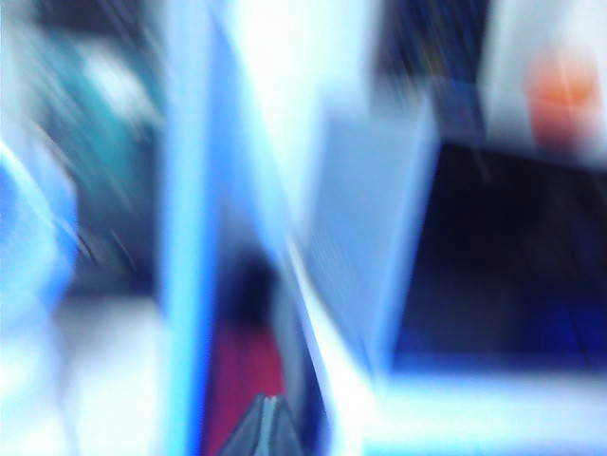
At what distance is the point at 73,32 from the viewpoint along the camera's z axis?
1.696 ft

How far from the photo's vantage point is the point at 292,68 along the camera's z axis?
2.663ft

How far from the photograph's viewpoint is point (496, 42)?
845mm

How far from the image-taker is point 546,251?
47.4 centimetres

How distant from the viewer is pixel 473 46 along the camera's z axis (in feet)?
2.77

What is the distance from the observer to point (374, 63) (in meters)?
0.83

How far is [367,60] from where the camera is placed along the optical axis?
0.82 meters

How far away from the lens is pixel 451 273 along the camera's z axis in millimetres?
439

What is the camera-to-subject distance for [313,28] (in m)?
0.81
